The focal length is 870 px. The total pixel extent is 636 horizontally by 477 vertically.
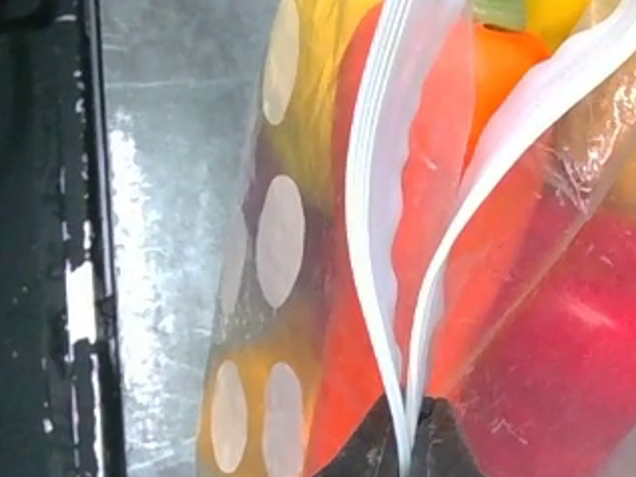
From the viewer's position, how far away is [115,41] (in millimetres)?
379

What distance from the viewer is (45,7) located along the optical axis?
0.380 meters

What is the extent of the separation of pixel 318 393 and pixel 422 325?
53 millimetres

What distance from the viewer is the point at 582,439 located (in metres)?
0.169

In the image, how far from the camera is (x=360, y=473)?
0.104m

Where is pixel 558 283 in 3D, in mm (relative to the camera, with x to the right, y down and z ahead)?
(44, 8, 154)

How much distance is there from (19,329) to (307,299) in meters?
0.200

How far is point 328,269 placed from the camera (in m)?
0.174

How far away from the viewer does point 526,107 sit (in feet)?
0.440

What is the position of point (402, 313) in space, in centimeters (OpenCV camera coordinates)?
(1.3, 1.1, 13.1)

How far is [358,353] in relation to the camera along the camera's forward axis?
0.156 metres

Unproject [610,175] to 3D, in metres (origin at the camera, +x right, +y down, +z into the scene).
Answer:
(0.050, -0.011, 0.144)

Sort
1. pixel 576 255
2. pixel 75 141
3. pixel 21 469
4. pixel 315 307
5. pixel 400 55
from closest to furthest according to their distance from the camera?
1. pixel 400 55
2. pixel 576 255
3. pixel 315 307
4. pixel 21 469
5. pixel 75 141

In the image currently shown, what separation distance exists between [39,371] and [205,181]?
0.314ft

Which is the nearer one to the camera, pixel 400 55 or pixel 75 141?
pixel 400 55

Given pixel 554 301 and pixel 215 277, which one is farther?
pixel 215 277

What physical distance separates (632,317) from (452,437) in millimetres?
65

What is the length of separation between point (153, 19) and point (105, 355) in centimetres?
14.0

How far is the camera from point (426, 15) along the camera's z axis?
0.448ft

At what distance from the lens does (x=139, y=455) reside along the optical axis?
0.330m

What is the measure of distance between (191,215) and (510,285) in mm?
226

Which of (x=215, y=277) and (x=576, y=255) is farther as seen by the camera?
(x=215, y=277)

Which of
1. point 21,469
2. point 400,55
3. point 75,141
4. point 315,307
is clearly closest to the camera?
point 400,55
